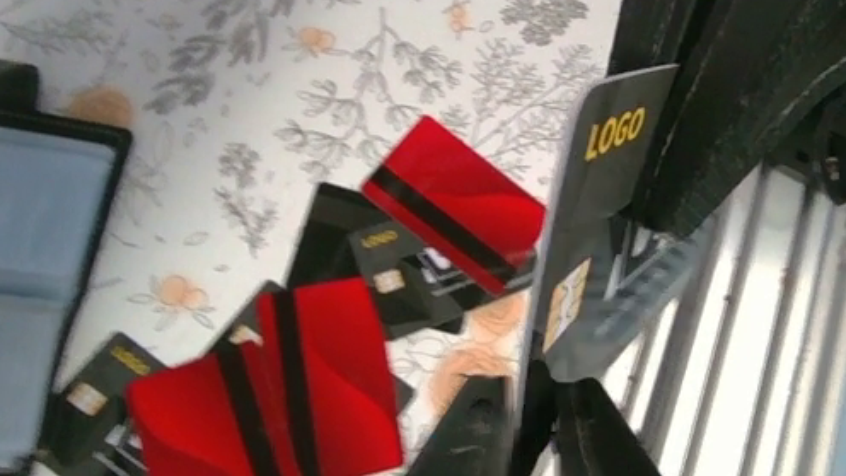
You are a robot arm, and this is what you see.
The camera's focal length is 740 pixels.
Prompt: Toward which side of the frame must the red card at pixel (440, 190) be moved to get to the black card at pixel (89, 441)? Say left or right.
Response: Left.

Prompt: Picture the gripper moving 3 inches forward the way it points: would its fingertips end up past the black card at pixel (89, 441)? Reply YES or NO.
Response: NO.

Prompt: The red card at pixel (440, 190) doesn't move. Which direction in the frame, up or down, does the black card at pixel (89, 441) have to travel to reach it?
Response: Up.

